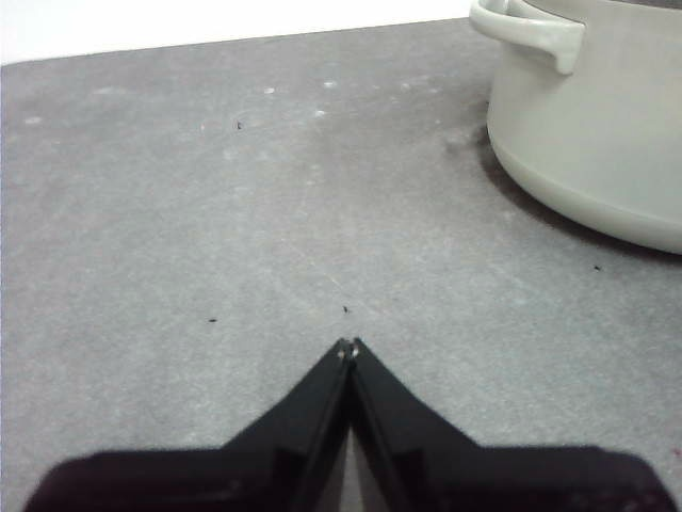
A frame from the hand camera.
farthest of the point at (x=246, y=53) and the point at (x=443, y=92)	point at (x=246, y=53)
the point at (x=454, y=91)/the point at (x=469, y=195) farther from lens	point at (x=454, y=91)
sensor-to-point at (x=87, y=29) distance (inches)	24.9
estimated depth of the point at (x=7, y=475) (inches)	7.9
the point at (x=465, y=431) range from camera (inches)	8.2
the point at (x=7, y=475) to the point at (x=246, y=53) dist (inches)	21.1
